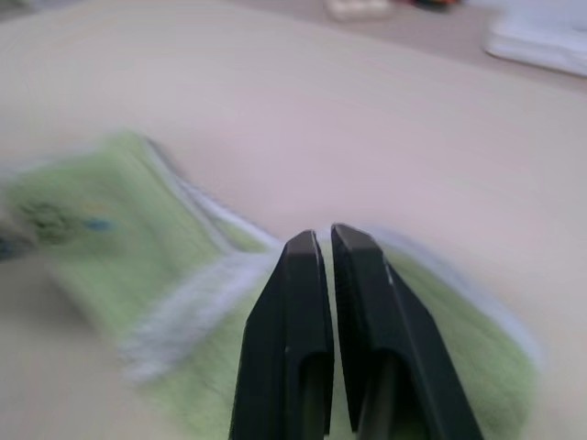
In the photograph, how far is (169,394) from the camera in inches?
5.83

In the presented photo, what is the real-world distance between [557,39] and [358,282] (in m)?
0.42

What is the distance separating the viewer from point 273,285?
7.2 cm

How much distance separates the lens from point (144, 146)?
0.916 ft

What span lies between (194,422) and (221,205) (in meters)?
0.12

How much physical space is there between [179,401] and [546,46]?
17.36 inches

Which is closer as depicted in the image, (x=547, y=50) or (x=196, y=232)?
(x=196, y=232)

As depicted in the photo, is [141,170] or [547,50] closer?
[141,170]

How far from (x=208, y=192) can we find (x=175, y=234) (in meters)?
0.04

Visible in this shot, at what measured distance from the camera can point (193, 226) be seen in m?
0.21

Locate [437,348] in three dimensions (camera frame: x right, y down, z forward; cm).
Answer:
(2.5, 2.2, 6.1)

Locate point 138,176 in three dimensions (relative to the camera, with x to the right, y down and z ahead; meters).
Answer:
(-0.104, -0.030, 0.250)

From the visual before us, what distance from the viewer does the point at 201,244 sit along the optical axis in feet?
0.67

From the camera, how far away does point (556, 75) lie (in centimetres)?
33.6

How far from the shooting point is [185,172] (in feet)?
0.83

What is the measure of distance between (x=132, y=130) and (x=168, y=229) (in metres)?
0.13

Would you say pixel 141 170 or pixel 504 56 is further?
pixel 504 56

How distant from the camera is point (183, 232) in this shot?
0.21m

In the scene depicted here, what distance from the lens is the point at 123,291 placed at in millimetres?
186

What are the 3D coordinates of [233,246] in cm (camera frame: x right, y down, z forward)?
(-3.0, 1.5, 20.0)

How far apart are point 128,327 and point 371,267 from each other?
142mm
